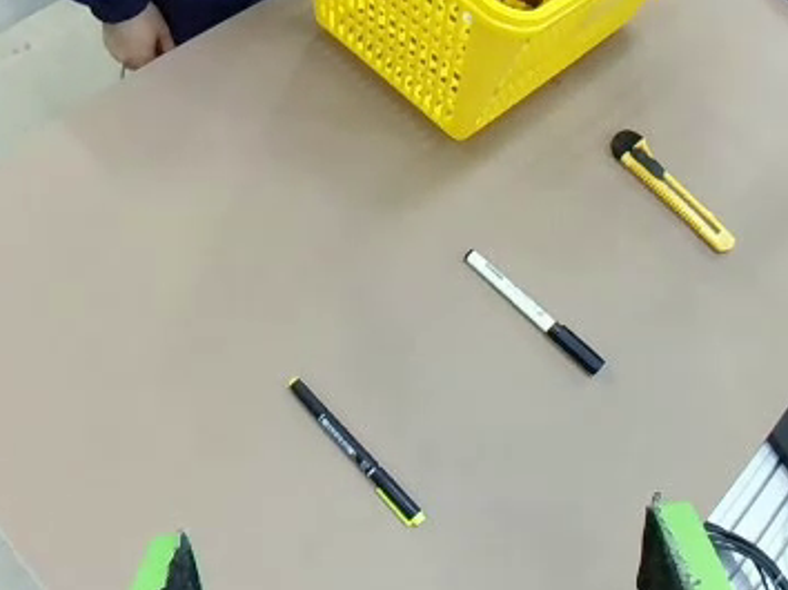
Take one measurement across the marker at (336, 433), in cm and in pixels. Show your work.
Actual size ≈ 13.3 cm
Edges: (290, 384), (419, 523)
Apparent size = √((419 − 290)² + (523 − 384)²) = 190 px
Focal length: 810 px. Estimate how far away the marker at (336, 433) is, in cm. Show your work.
Depth = focal length × actual size ÷ apparent size = 810 × 13.3 ÷ 190 = 56.7 cm
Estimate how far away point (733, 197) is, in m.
0.701
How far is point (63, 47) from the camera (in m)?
1.816
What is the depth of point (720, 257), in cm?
66.7
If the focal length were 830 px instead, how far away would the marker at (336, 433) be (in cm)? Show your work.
Depth = focal length × actual size ÷ apparent size = 830 × 13.3 ÷ 190 = 58.1 cm
